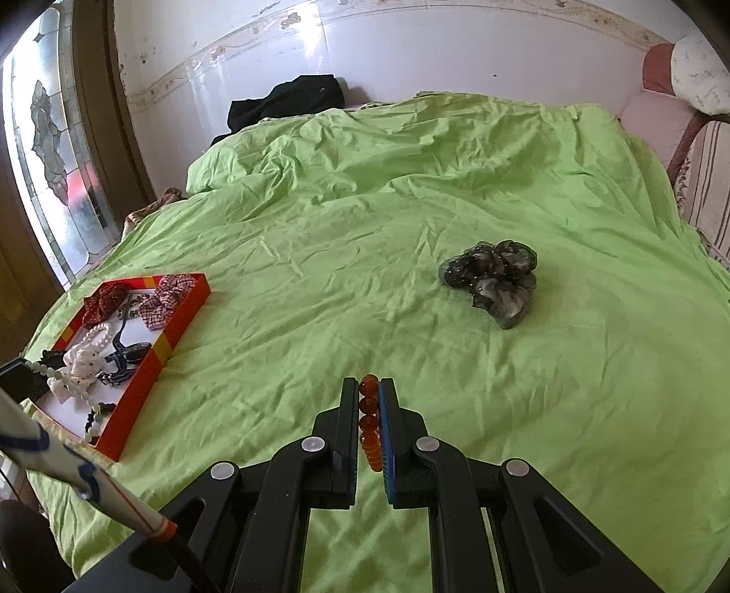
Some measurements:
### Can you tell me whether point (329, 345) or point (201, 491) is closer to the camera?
Point (201, 491).

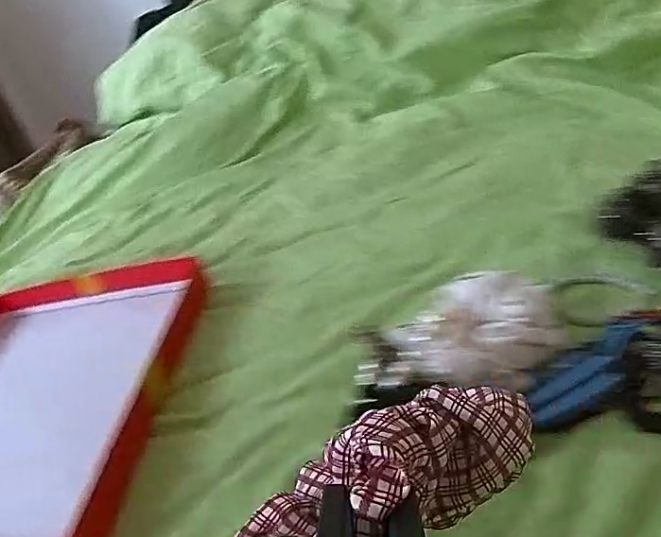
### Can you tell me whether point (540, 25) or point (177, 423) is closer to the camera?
Point (177, 423).

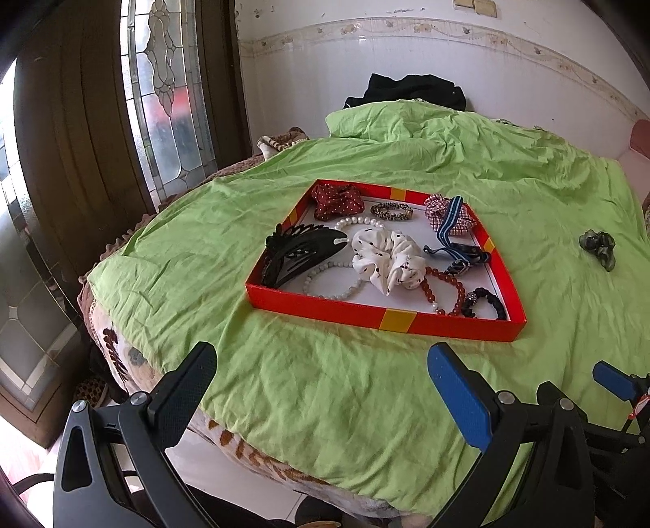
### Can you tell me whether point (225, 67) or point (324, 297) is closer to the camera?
Point (324, 297).

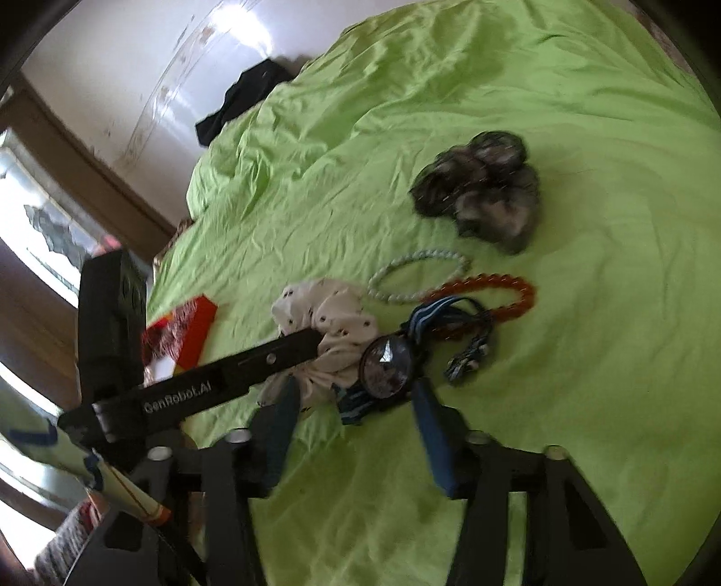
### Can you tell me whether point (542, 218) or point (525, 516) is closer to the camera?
Point (525, 516).

